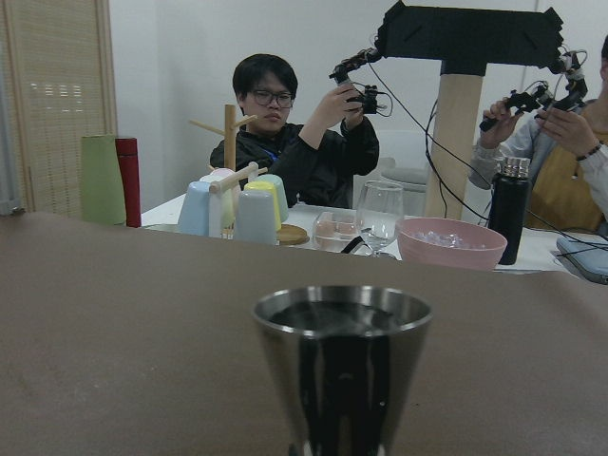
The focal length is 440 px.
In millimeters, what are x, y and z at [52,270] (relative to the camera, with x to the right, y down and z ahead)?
(-297, 47, 520)

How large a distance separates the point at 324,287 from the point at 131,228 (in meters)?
0.611

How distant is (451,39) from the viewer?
3.516 ft

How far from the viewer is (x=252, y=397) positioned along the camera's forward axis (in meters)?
0.331

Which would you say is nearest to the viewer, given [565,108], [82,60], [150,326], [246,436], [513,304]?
[246,436]

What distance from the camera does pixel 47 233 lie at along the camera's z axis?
63.7 centimetres

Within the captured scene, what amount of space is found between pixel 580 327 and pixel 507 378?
160 millimetres

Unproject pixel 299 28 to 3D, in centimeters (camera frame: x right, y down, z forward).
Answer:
(-2.6, -106.7, 232.6)

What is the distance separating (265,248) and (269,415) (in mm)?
348

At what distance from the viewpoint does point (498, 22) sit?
104.3 centimetres

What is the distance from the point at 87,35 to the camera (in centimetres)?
160.7

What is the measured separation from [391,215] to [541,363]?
1.073ft

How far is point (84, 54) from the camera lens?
1.605 meters

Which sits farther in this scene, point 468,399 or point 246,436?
point 468,399

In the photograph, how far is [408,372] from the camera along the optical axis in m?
0.105

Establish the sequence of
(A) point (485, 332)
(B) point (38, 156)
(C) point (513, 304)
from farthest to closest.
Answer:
(B) point (38, 156)
(C) point (513, 304)
(A) point (485, 332)

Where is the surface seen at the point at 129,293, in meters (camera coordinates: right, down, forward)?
(-0.190, 0.068, 0.479)

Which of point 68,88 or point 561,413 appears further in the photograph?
point 68,88

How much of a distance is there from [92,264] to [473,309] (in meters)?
0.456

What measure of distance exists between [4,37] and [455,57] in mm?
1278

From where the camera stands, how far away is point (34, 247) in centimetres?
58.3

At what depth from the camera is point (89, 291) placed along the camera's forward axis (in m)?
0.477

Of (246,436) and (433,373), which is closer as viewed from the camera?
(246,436)
